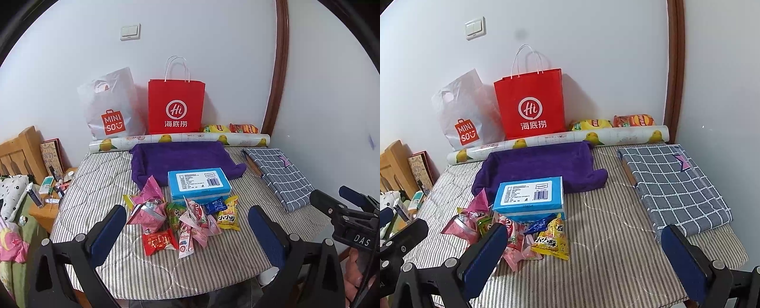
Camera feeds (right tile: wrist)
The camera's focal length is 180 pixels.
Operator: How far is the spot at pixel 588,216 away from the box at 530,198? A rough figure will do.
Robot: Roughly 13 centimetres.
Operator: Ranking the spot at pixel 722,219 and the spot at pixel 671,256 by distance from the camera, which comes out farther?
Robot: The spot at pixel 722,219.
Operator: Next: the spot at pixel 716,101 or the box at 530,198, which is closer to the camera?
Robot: The box at 530,198.
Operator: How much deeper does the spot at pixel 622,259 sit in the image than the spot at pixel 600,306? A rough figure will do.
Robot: Roughly 7 centimetres.
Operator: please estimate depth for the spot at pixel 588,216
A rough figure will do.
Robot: Roughly 38 centimetres.
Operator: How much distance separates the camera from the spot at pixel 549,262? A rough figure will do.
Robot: Roughly 29 centimetres.
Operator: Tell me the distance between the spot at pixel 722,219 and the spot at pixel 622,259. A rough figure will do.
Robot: Roughly 26 centimetres.
